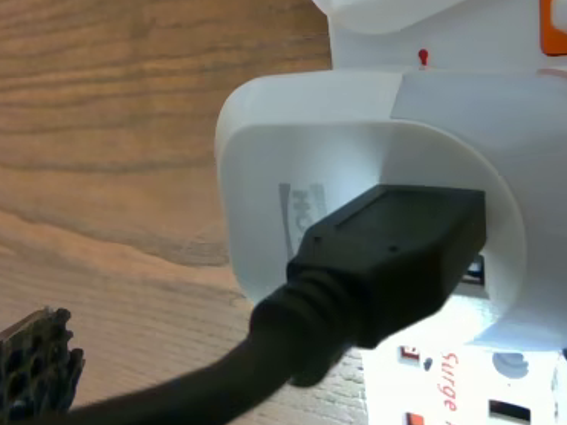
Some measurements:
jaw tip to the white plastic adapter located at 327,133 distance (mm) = 42
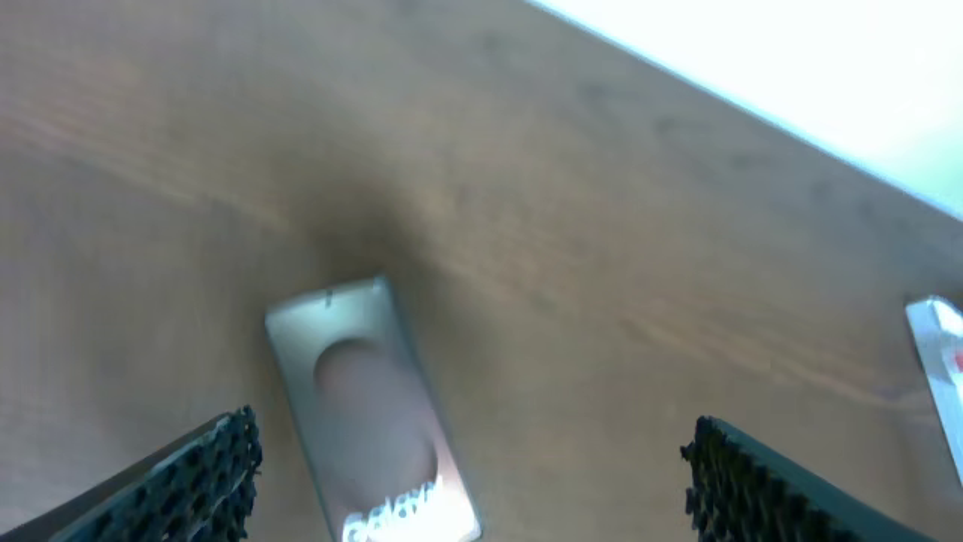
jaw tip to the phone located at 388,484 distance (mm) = 194
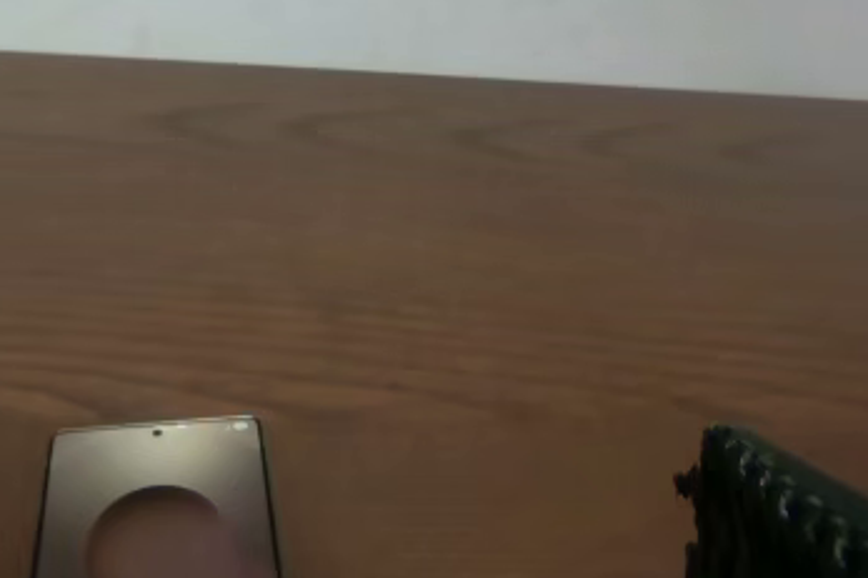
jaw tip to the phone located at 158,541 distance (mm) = 200
